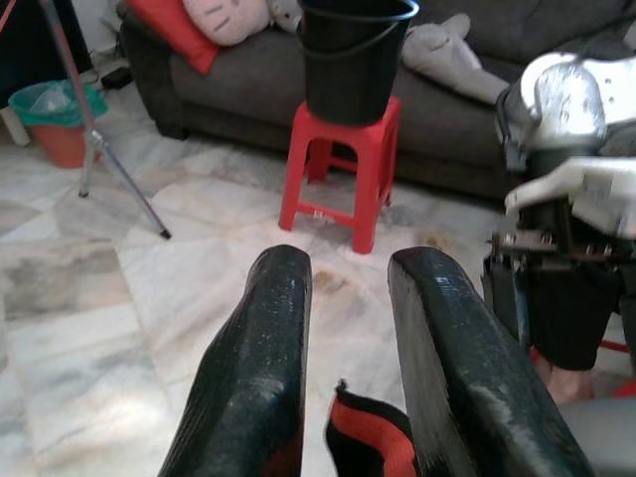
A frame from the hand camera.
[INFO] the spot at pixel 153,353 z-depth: 0.995 metres.
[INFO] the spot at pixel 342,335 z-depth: 1.082 metres.
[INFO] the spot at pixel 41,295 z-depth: 1.086 metres.
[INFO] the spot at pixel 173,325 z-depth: 1.053 metres.
